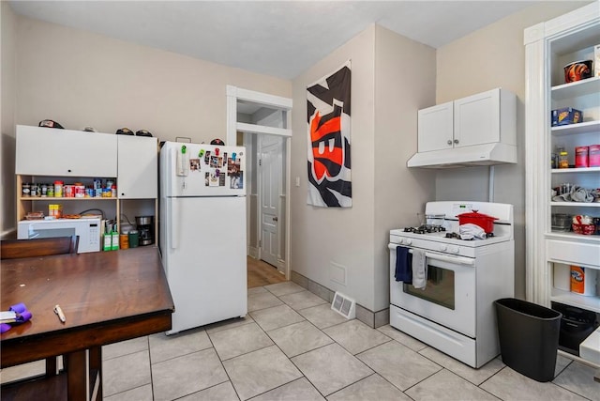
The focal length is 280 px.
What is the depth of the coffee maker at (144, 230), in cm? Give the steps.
Endpoints: (143, 215), (146, 245)
Real span ≈ 30.2 cm
Span in the image = √((146 - 143)² + (245 - 215)²) = 30 px
Distance from the camera = focal length × real span / span in the image = 280 × 30.2 / 30 = 281.9 cm
